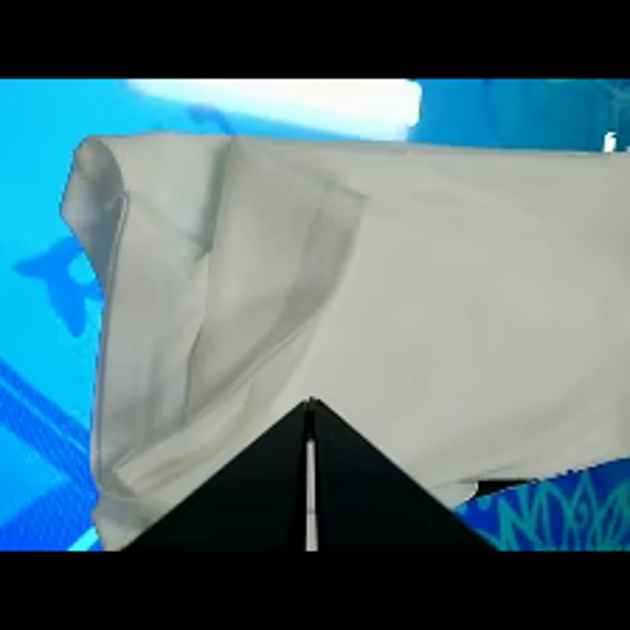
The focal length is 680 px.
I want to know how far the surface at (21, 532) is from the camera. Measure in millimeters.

283 millimeters

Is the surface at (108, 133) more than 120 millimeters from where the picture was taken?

yes

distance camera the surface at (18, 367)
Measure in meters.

0.277 meters

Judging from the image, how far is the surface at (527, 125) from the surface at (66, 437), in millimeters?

283 millimeters

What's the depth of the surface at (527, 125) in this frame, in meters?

0.365 meters

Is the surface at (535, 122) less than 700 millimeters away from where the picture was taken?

yes

